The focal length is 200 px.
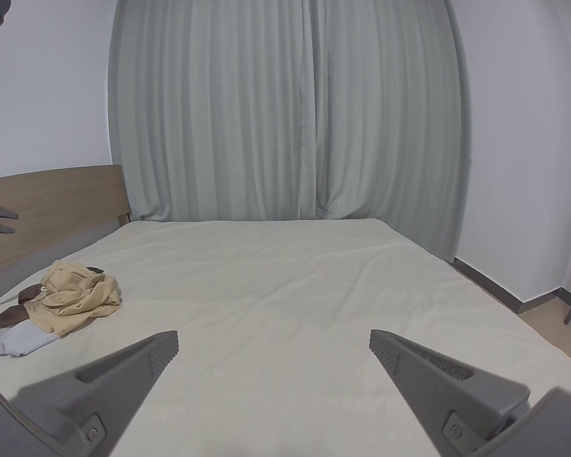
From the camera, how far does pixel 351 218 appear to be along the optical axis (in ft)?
4.85

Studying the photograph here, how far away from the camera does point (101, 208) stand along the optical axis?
1.11 metres

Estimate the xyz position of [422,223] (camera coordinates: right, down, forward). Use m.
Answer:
(1.092, -0.041, 1.472)

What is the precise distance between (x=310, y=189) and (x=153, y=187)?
117.7cm

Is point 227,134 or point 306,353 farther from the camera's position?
point 227,134

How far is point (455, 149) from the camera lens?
1.28 m

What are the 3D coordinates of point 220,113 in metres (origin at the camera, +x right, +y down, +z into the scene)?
(-0.440, -0.794, 1.261)

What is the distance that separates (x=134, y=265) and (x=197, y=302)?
44.7 cm

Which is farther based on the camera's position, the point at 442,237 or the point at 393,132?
the point at 442,237

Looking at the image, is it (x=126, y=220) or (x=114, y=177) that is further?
(x=126, y=220)

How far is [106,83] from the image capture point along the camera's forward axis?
3.457 ft

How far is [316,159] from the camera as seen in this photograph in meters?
1.34

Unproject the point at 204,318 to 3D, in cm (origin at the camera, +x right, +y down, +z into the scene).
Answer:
(-21.4, 23.9, 49.2)

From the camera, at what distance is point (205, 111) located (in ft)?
4.11

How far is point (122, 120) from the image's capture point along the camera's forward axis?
1162 millimetres

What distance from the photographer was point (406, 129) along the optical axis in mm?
1279

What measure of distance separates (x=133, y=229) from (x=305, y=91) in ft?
4.95

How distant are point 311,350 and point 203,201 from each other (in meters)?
1.33

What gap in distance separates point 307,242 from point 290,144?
73.1 cm

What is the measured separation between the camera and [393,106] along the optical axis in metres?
1.23

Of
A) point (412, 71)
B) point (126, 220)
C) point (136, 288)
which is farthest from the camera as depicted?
point (126, 220)

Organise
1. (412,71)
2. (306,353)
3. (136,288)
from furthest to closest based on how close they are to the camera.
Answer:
(412,71)
(136,288)
(306,353)

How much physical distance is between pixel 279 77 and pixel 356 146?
2.303 feet
